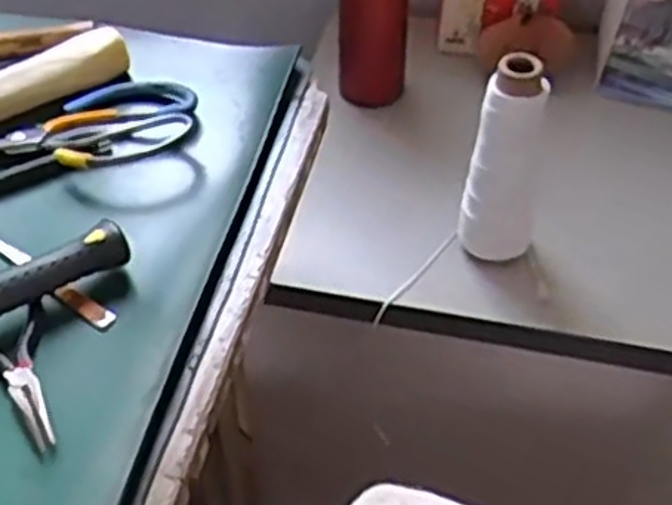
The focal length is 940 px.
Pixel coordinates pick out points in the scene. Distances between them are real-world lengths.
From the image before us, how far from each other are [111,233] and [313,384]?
1.107 feet

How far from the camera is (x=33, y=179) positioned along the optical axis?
608 mm

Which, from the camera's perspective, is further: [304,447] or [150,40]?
[304,447]

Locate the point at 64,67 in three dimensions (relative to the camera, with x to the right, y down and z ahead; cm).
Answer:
(-19.4, -13.2, 65.6)

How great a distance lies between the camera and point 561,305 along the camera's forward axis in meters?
0.764

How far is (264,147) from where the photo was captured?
25.24 inches

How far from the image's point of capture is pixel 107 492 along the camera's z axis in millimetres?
434

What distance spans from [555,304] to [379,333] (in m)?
0.140

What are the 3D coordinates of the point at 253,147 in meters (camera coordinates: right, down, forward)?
(-0.056, -0.071, 0.634)

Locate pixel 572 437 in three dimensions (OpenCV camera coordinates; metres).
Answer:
(0.197, 0.156, 0.823)

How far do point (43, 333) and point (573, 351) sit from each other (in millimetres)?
416

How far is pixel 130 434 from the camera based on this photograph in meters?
0.452

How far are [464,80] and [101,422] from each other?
612 millimetres

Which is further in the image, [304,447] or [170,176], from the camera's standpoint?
[304,447]

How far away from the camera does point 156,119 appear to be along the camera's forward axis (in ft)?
2.073

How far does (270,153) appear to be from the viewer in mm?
635

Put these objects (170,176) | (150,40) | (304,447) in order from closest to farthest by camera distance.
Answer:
(170,176) → (150,40) → (304,447)

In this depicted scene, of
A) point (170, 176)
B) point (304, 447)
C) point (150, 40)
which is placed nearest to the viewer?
point (170, 176)

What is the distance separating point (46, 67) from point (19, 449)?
1.010ft

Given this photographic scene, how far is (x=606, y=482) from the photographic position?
0.847 m

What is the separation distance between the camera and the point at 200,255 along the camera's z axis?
0.559m

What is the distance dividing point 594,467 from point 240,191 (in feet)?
1.412
